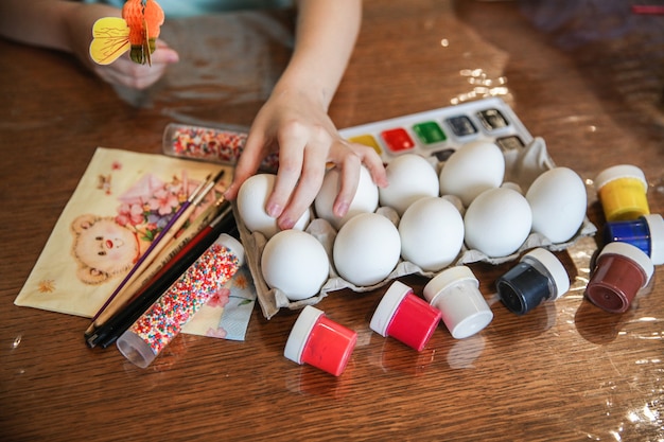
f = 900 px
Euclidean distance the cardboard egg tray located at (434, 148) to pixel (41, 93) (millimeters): 328
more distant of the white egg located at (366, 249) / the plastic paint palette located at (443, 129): plastic paint palette
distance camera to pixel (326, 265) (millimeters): 592
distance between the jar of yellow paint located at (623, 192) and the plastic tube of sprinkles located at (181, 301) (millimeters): 326
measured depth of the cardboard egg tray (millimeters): 710
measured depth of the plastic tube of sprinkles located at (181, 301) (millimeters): 596
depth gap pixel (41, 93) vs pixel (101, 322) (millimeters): 159
